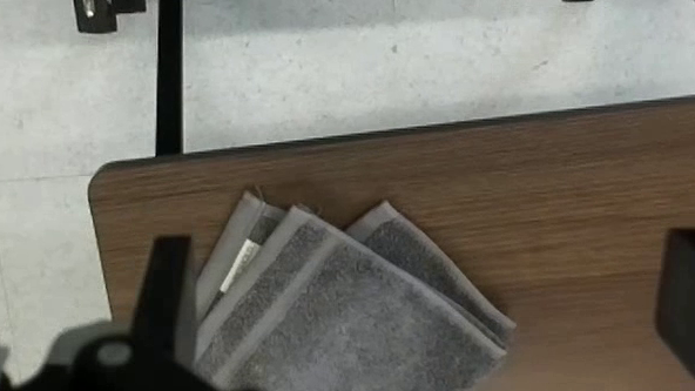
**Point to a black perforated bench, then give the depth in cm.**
black perforated bench not visible

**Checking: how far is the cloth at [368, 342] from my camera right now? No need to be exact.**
57 centimetres

